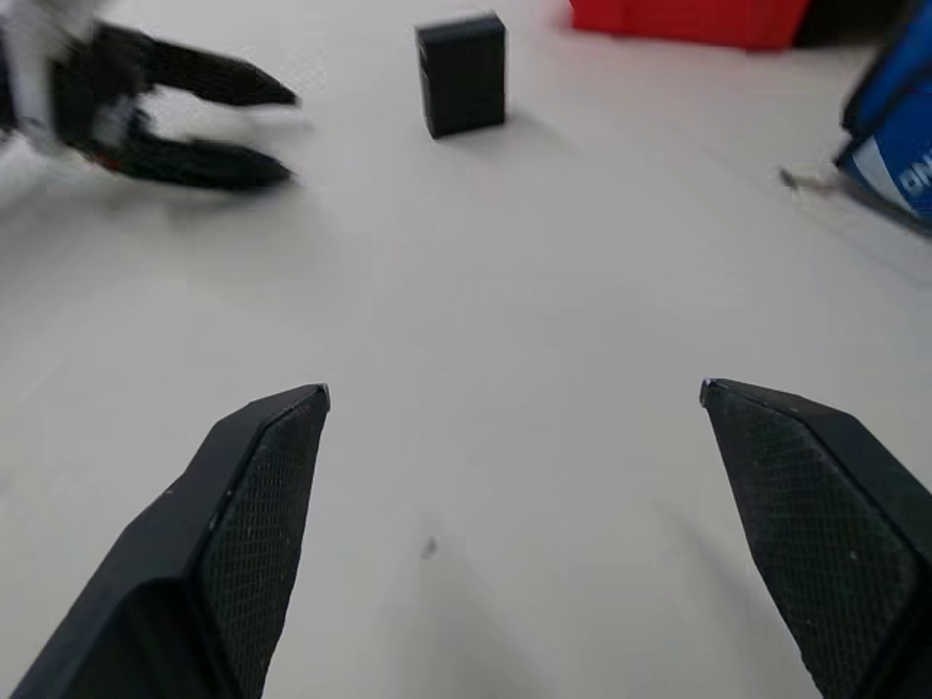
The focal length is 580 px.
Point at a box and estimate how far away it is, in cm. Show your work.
Pixel: (462, 73)
Opposite edges: (420, 81), (505, 71)
Apparent size = sqrt((505 - 420)**2 + (81 - 71)**2) = 86 px
Real size ~ 4.4 cm
Depth = focal length * real size / apparent size = 580 * 4.4 / 86 = 29.7 cm
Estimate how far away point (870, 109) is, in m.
0.230
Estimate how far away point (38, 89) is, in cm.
24.0
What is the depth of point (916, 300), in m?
0.225
